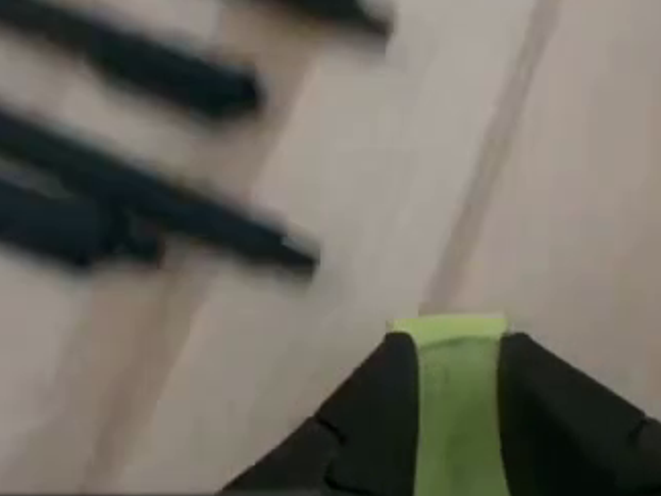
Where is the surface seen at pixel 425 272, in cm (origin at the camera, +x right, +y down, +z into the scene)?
(2.0, 0.5, 13.5)

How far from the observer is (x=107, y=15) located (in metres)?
0.150

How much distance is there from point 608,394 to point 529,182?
2.77 inches

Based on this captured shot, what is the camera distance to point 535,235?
13.6cm

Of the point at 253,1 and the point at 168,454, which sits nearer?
the point at 168,454

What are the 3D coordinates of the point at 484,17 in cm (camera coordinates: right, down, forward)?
(3.6, -5.3, 15.0)

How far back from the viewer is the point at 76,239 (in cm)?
13.3

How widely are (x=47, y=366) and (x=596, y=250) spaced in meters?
0.112

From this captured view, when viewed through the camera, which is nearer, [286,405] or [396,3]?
[286,405]

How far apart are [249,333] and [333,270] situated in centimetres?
2.1

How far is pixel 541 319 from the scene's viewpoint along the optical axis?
132 millimetres

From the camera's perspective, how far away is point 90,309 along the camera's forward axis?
0.135 meters

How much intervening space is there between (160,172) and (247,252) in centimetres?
2.6

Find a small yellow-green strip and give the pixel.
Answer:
(451, 472)

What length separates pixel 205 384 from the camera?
0.131 metres

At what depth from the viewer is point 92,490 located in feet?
0.415

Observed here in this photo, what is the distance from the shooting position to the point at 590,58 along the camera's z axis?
14.7 cm
